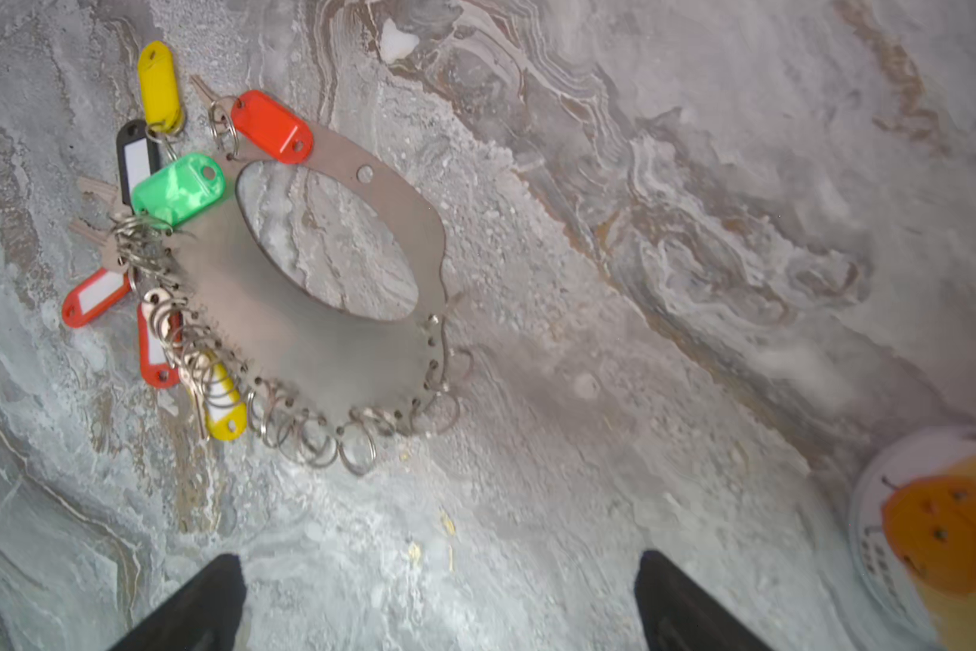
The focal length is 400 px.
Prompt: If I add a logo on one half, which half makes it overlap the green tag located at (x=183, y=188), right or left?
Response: left

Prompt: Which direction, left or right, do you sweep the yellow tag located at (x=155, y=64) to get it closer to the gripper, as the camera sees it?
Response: right

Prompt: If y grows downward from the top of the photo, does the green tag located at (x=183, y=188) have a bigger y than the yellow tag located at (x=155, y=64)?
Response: yes

